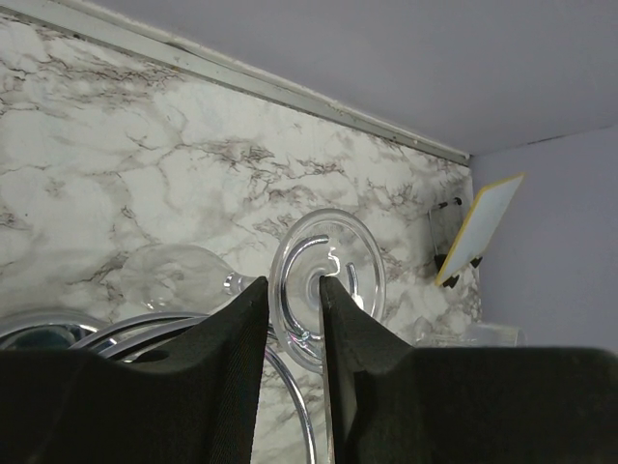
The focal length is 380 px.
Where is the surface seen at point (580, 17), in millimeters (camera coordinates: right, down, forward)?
(299, -244, 417)

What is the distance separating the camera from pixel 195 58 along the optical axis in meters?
0.422

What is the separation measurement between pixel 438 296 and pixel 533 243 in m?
0.320

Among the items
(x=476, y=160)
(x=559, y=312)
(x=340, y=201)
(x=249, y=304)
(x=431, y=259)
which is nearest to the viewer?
(x=249, y=304)

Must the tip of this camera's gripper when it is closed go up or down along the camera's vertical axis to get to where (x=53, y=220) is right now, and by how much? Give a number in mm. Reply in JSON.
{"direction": "up", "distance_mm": 32}

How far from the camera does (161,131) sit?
15.16 inches

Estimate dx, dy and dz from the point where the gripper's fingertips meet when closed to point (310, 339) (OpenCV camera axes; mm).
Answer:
(6, 24, 7)

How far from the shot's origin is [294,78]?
1.720 feet

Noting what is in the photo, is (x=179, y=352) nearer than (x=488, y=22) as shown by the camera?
Yes

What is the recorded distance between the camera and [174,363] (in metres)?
0.066

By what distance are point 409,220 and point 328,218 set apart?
0.591m

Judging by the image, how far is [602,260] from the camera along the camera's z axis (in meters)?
0.823

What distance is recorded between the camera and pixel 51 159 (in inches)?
12.37

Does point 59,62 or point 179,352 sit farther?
point 59,62

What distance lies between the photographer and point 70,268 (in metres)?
0.318

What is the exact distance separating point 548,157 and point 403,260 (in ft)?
1.628

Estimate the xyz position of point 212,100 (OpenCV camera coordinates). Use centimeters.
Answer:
(-11.4, -15.7, 43.2)

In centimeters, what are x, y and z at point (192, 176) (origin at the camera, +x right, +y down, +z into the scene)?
(-12.9, -6.5, 40.6)

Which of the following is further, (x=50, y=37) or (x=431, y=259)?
(x=431, y=259)

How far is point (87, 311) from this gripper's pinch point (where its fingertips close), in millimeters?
260

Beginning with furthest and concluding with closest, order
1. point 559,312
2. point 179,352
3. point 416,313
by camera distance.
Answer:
1. point 559,312
2. point 416,313
3. point 179,352

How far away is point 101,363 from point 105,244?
344 millimetres

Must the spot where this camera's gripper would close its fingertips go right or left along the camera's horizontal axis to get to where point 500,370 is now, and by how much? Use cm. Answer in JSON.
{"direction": "right", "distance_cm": 2.4}

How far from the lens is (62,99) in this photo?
0.323 metres

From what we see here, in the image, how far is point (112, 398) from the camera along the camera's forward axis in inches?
1.55

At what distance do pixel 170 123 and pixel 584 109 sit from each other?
0.739 m

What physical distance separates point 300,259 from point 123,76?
1.034ft
